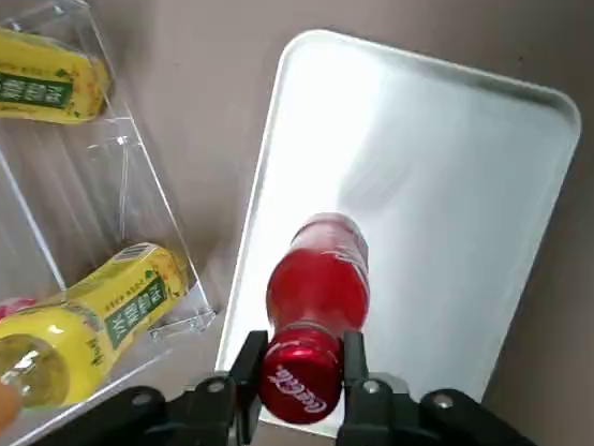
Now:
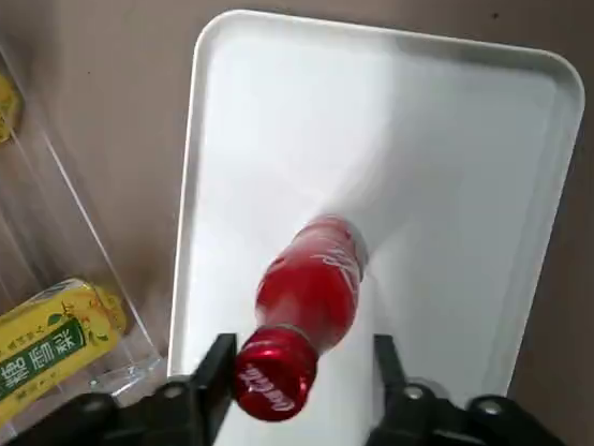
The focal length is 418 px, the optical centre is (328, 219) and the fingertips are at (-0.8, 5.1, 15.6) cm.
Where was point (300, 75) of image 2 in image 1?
[359, 88]
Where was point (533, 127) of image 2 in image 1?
[538, 148]
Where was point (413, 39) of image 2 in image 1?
[445, 67]
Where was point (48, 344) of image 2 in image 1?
[147, 295]
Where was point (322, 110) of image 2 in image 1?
[371, 119]
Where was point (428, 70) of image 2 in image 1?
[456, 94]
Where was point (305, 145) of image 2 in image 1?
[355, 147]
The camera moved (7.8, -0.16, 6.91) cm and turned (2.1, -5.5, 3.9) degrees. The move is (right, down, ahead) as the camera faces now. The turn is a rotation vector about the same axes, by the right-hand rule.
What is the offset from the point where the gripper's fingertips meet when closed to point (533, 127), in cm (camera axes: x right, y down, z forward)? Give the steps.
Same point in image 1: (538, 148)
Lens distortion: small
Corrected for the turn = (538, 148) rotated by (-2.1, 5.5, -3.9) degrees = (584, 144)
Shift in x = 584 - 533 = 51 px
Pixels from centre = 584 - 328 = 256 px
Depth = (focal length * move right - pixels from centre * move ahead) / shift = (418 * 7.8 - 256 * 6.91) / 51 = (3260.4 - 1768.96) / 51 = 1491.44 / 51 = 29.2 cm
Right of the camera = (x - centre x) * depth / focal length = (533 - 328) * 29.2 / 418 = 14.3 cm
Down from the camera = (y - centre y) * depth / focal length = (127 - 219) * 29.2 / 418 = -6.4 cm
From the fingertips = (right, down, depth) - fingertips = (14.3, -6.4, 29.2) - (-0.8, 5.1, 15.6) = (15.1, -11.5, 13.6) cm
Between the fingers? no
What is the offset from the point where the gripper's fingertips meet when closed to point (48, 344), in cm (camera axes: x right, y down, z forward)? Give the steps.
Same point in image 1: (147, 295)
Lens distortion: small
Corrected for the turn = (147, 295) rotated by (-2.1, 5.5, -3.9) degrees = (198, 318)
Shift in x = 198 - 48 = 150 px
Pixels from centre = 198 - 328 = -130 px
Depth = (focal length * move right - pixels from centre * move ahead) / shift = (418 * 7.8 - (-130) * 6.91) / 150 = (3260.4 - (-898.3)) / 150 = 4158.7 / 150 = 27.7 cm
Right of the camera: about -18.8 cm
Down from the camera: about 8.4 cm
From the fingertips = (right, down, depth) - fingertips = (-18.8, 8.4, 27.7) - (-0.8, 5.1, 15.6) = (-18.0, 3.3, 12.1) cm
Between the fingers? no
